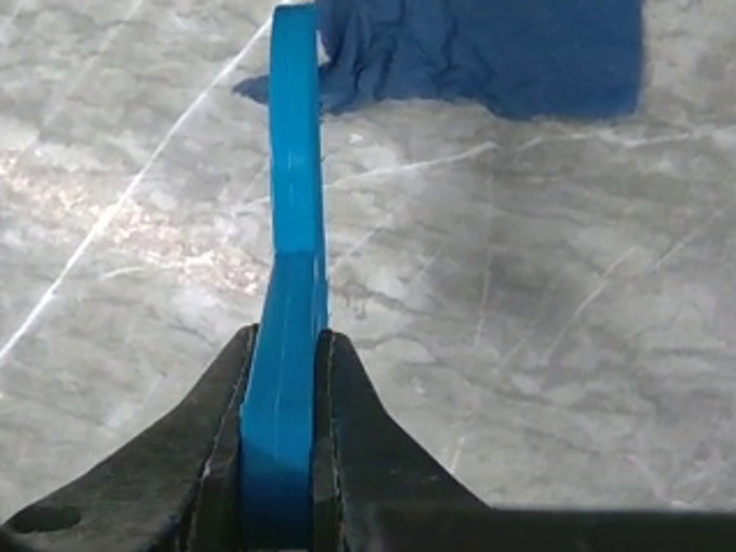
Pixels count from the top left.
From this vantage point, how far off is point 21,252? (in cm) 33.8 centimetres
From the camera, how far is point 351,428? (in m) 0.098 metres
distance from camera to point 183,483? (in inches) 3.2 inches
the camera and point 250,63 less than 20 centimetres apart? no
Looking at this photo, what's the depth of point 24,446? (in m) 0.353 metres
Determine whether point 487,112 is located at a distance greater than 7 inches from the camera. yes
